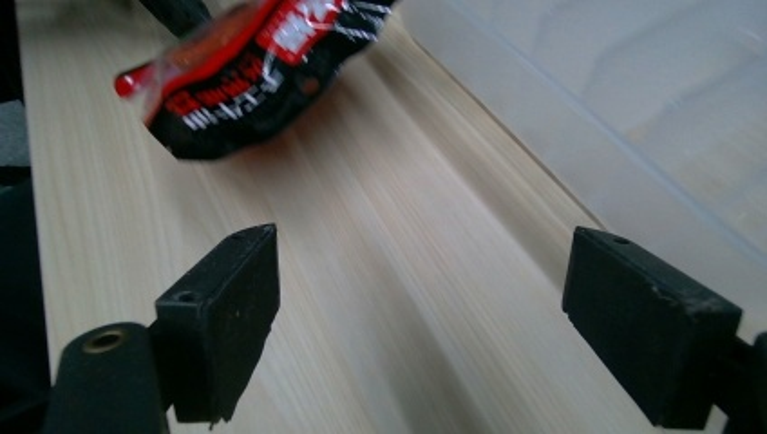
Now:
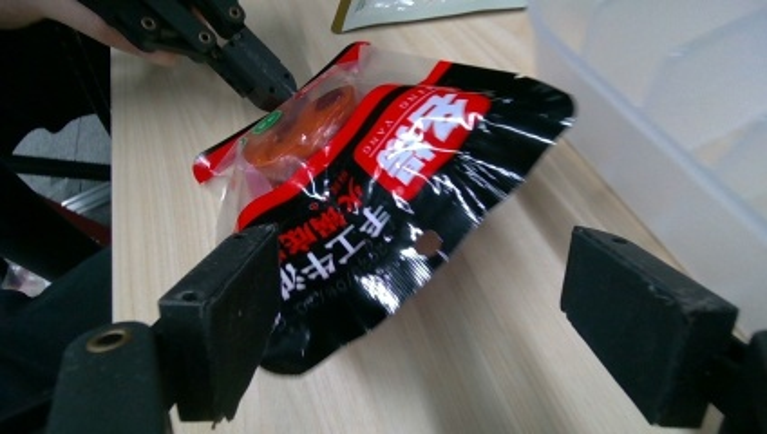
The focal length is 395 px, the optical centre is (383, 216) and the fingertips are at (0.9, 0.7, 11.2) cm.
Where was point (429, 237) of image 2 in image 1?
[311, 83]
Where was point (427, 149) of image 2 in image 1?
[310, 28]
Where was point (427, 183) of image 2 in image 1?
[310, 51]
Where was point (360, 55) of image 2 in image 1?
out of view
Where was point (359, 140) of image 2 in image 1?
[259, 29]
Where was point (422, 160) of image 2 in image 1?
[307, 36]
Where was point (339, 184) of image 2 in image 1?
[245, 61]
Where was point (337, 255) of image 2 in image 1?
[244, 106]
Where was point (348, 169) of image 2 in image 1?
[251, 50]
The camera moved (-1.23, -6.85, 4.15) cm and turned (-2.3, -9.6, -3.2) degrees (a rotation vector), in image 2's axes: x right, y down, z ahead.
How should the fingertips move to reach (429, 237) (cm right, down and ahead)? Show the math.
Match in image 1: (311, 83)
Lens distortion: small
Corrected for the turn = (311, 83) rotated by (2.3, 9.6, 3.2) degrees = (385, 65)
Shift in y = 65 - 237 = -172 px
Pixels from centre = 65 - 216 = -151 px
Depth = (focal length * move down - pixels from centre * move ahead) / shift = (395 * (-6.85) - (-151) * 4.15) / (-172) = (-2705.75 - (-626.65)) / (-172) = -2079.1 / (-172) = 12.1 cm
Right of the camera = (x - centre x) * depth / focal length = (429 - 383) * 12.1 / 395 = 1.4 cm
Down from the camera = (y - centre y) * depth / focal length = (237 - 216) * 12.1 / 395 = 0.6 cm
From the fingertips = (right, down, depth) - fingertips = (1.4, 0.6, 12.1) - (0.9, 0.7, 11.2) = (0.5, -0.1, 0.9) cm
If I closed now, would that point be between the fingertips? maybe
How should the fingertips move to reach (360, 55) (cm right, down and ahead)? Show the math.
Match in image 1: out of view, so can't triangulate
Depth by eye ~ 19.4 cm
Right of the camera = (x - centre x) * depth / focal length = (360 - 383) * 19.4 / 395 = -1.1 cm
Down from the camera = (y - centre y) * depth / focal length = (55 - 216) * 19.4 / 395 = -7.9 cm
From the fingertips = (right, down, depth) - fingertips = (-1.1, -7.9, 19.4) - (0.9, 0.7, 11.2) = (-2.0, -8.6, 8.2) cm
If I closed now, would that point be between the fingertips? no
